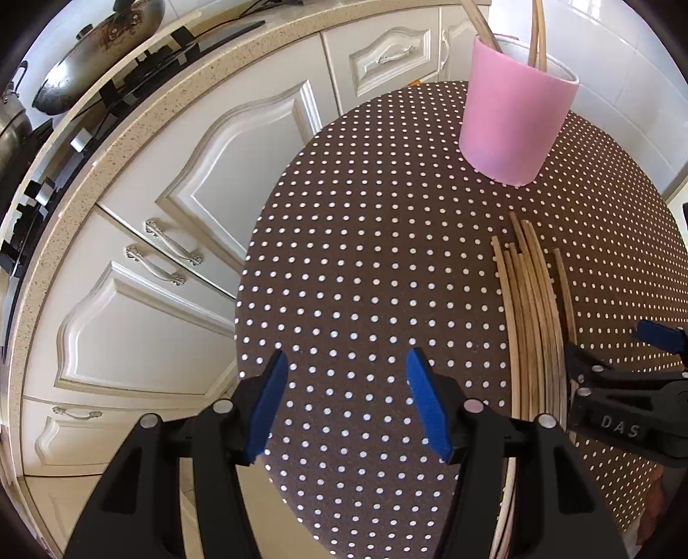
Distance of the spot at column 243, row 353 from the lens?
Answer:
~16.0 cm
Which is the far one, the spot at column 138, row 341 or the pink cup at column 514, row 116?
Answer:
The spot at column 138, row 341
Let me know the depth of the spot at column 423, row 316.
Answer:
~15.1 cm
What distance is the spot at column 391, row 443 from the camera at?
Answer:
~12.9 cm
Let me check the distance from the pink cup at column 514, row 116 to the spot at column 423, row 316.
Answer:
~14.5 cm
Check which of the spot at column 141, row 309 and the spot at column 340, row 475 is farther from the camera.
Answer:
The spot at column 141, row 309
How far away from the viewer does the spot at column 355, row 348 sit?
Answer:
~15.1 cm
